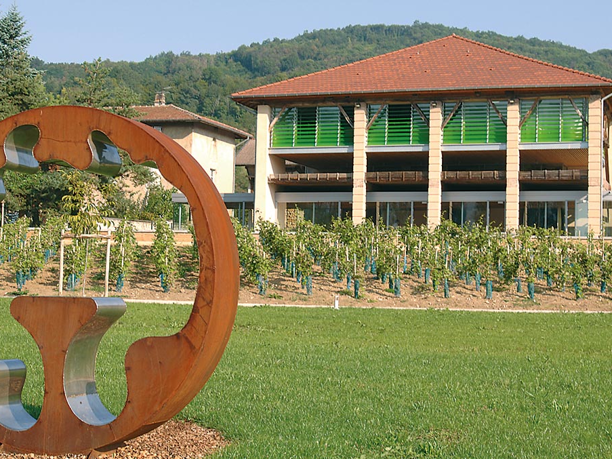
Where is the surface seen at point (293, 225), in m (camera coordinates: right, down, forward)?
(-0.58, -0.18, 39.79)

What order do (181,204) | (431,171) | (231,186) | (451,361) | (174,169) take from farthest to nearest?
(231,186)
(181,204)
(431,171)
(451,361)
(174,169)

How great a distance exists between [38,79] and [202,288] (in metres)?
40.6

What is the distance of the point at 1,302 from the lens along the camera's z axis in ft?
65.6

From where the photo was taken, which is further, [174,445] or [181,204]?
[181,204]

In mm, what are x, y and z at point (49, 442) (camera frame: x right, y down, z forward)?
(-1944, 1615, 6774)

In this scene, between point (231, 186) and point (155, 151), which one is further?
point (231, 186)

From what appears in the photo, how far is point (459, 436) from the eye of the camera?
7252 mm

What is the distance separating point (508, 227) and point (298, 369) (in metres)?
22.6

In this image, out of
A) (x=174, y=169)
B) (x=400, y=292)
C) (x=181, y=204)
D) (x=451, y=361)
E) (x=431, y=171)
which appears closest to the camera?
(x=174, y=169)

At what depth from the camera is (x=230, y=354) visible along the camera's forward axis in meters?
12.0

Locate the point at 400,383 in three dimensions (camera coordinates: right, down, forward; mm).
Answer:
(1037, 1681, 9697)

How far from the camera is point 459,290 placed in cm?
2461

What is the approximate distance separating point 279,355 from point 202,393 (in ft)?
9.55

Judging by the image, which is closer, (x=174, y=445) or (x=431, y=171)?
(x=174, y=445)

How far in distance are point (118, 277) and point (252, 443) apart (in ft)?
59.8

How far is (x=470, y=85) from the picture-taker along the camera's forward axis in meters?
36.9

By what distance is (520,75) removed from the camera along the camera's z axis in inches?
1478

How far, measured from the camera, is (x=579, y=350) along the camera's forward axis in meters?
13.0

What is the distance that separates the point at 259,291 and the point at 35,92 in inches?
905

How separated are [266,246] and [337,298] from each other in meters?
5.52

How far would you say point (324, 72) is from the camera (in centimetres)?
4090

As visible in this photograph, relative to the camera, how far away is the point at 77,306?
6787 millimetres
